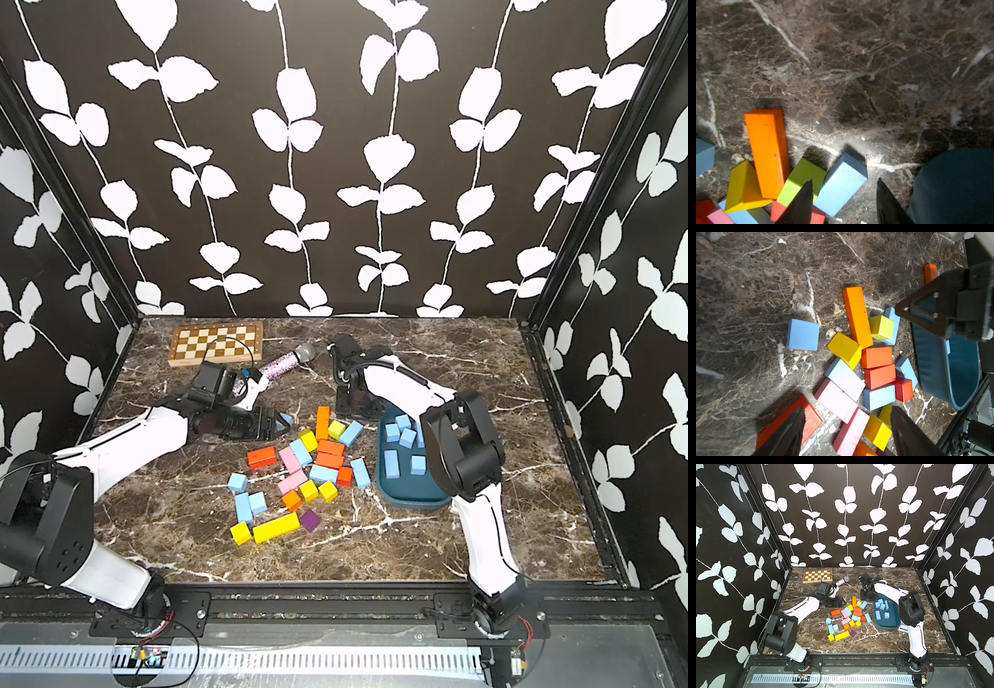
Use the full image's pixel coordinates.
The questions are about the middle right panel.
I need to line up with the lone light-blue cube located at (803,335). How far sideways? 0.046 metres left
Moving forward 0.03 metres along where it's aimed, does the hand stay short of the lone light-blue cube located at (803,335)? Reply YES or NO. YES
